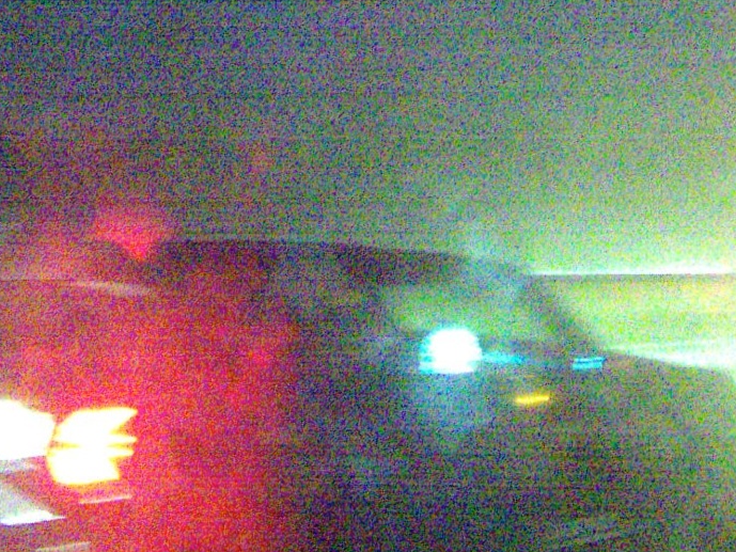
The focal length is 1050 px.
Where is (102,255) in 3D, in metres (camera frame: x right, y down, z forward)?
(-0.87, -0.06, 3.34)

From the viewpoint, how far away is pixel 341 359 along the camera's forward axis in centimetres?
432

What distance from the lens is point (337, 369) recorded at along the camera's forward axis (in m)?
4.02

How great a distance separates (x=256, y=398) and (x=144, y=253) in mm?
606

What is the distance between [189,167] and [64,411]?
4251cm

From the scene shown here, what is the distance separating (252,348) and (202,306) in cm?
24

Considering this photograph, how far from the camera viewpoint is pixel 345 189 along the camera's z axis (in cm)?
5082

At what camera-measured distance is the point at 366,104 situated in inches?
1957

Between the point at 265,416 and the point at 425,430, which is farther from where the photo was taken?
the point at 425,430

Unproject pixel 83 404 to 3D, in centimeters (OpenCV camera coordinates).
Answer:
(-82, 35, 294)

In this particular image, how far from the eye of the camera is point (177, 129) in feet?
147

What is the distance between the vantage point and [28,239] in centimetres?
328

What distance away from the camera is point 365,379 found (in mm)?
3761

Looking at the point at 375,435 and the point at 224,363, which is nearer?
the point at 224,363

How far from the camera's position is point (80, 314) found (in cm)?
397

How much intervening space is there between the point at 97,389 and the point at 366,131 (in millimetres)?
46670

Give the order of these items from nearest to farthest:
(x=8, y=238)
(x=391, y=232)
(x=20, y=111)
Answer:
1. (x=8, y=238)
2. (x=20, y=111)
3. (x=391, y=232)

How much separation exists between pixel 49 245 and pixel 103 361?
90cm

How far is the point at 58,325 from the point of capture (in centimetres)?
390

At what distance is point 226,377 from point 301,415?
0.93 feet

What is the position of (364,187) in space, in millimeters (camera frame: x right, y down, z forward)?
(-298, -4068, 50298)

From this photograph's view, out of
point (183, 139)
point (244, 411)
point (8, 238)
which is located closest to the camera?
point (244, 411)

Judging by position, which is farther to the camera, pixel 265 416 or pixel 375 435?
pixel 375 435
